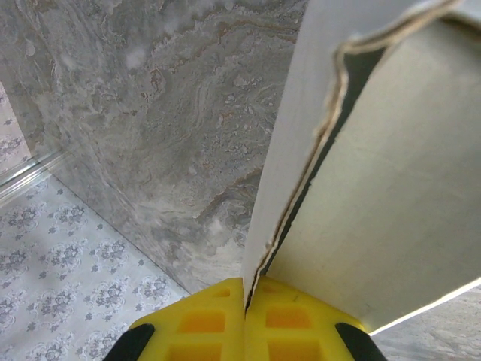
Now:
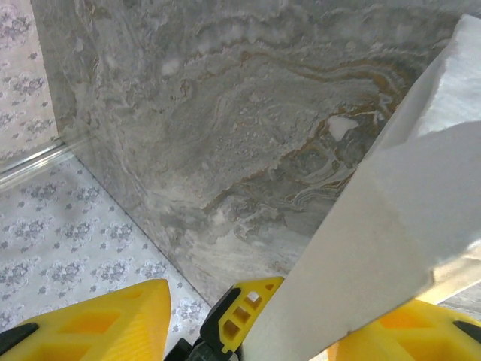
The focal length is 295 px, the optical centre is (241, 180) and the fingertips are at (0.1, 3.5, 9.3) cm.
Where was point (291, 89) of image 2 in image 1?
[286, 63]
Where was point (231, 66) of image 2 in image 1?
[207, 45]
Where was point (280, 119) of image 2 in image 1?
[275, 103]
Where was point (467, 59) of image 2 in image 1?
out of view
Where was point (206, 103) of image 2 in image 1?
[183, 96]
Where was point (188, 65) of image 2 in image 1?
[155, 52]
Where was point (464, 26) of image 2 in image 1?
out of view
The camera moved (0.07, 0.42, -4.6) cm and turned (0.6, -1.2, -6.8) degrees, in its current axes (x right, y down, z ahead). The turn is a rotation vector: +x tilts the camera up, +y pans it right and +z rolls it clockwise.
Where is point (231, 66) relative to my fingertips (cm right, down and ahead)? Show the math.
In image 1: (207, 45)
Lens distortion: small
Without the rotation = (207, 45) rotated by (-0.6, 1.2, 6.8) degrees = (229, 46)
Disparity in y = 46 − 66 = -20 px
Pixels from centre = 46 − 180 = -134 px
Depth = (focal length × move down − pixels from centre × move ahead) ÷ disparity = (295 × 0.42 − (-134) × (-4.6)) ÷ (-20) = (123.9 − 616.4) ÷ (-20) = -492.5 ÷ (-20) = 24.6 cm
Right of the camera = (x − centre x) × depth ÷ focal length = (231 − 241) × 24.6 ÷ 295 = -0.8 cm
Down from the camera = (y − centre y) × depth ÷ focal length = (66 − 180) × 24.6 ÷ 295 = -9.5 cm
Offset = (right, down, depth) − fingertips = (-0.8, -9.5, 24.6) − (0.1, 3.5, 9.3) = (-0.9, -13.0, 15.3) cm
Would the fingertips close on that exact spot? no
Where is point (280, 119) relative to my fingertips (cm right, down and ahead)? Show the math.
In image 1: (275, 103)
Lens distortion: small
Without the rotation = (275, 103) rotated by (-0.6, 1.2, 6.8) degrees = (290, 111)
Disparity in x = 290 − 280 = 10 px
Pixels from centre = 290 − 241 = 49 px
Depth = (focal length × move right − pixels from centre × move ahead) ÷ disparity = (295 × 0.07 − 49 × (-4.6)) ÷ 10 = (20.65 − (-225.4)) ÷ 10 = 246.05 ÷ 10 = 24.6 cm
Right of the camera = (x − centre x) × depth ÷ focal length = (280 − 241) × 24.6 ÷ 295 = 3.3 cm
Down from the camera = (y − centre y) × depth ÷ focal length = (119 − 180) × 24.6 ÷ 295 = -5.1 cm
Offset = (right, down, depth) − fingertips = (3.3, -5.1, 24.6) − (0.1, 3.5, 9.3) = (3.2, -8.6, 15.3) cm
Would the fingertips close on that exact spot? no
